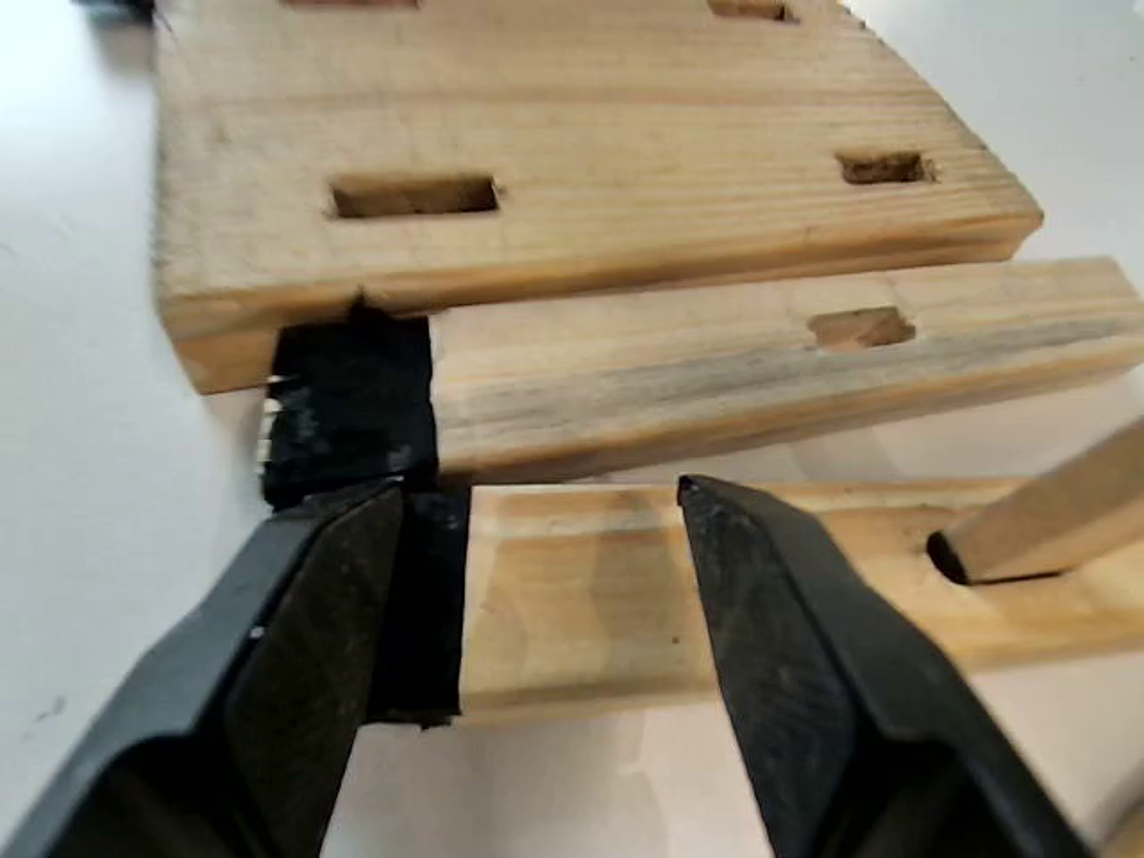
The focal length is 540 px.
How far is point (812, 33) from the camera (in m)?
0.183
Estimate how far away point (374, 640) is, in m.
0.087
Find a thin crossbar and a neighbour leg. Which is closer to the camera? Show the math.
Thin crossbar: pixel (1048, 521), depth ≈ 9.7 cm
Neighbour leg: pixel (715, 376), depth ≈ 12.1 cm
Compare the depths: 9.7 < 12.1
Closer to the camera: thin crossbar
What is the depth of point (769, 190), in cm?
14.2
